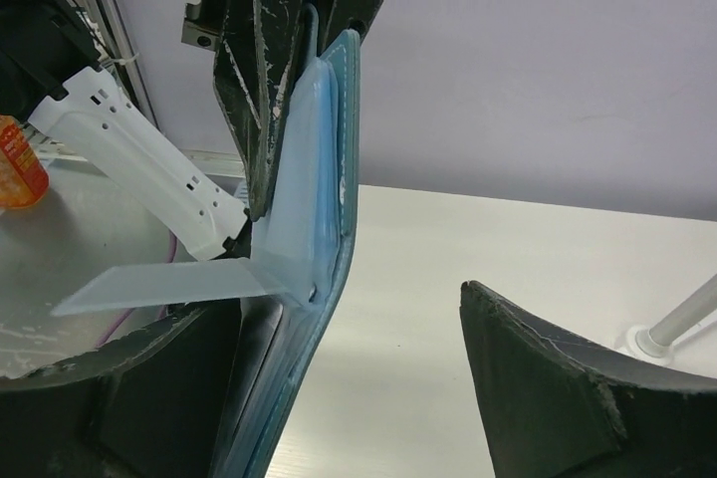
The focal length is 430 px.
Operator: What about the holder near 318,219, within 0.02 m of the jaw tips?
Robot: No
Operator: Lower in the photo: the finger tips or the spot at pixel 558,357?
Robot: The spot at pixel 558,357
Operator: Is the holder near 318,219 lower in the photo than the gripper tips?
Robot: No
